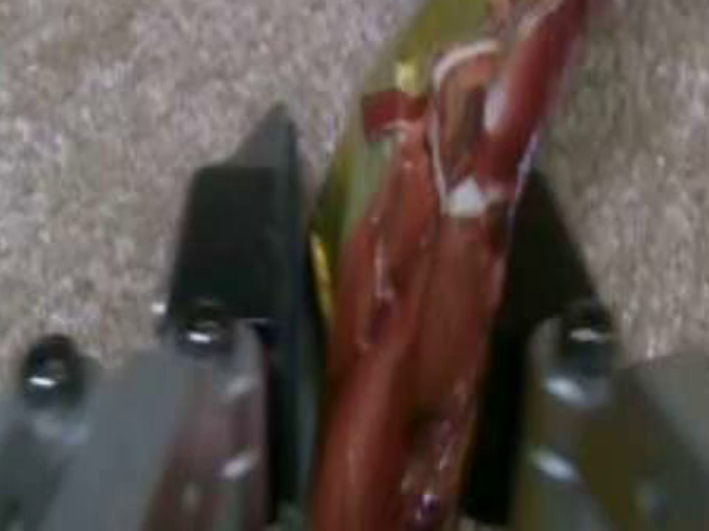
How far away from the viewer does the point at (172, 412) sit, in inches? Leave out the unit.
2.8
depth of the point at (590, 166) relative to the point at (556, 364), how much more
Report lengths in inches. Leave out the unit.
2.5
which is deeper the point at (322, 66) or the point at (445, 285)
point at (322, 66)
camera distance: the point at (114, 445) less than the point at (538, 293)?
yes
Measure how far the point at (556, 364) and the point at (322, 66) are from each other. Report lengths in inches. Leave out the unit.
3.4
